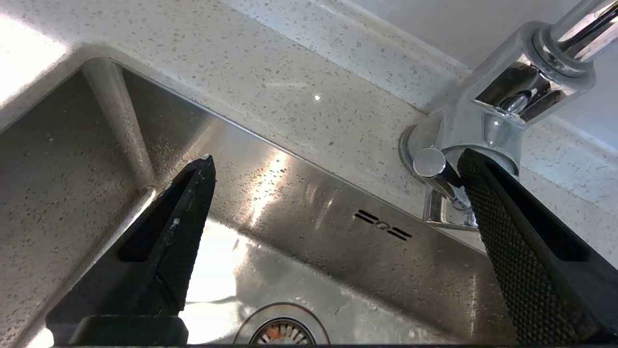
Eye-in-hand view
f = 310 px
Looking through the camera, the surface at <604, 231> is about 11.4in away.
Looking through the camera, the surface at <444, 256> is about 10.4in away.
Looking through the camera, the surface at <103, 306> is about 2.5in away.
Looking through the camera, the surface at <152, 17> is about 9.3in away.
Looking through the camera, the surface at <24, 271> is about 11.0in away.
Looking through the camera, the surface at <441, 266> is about 11.0in away.
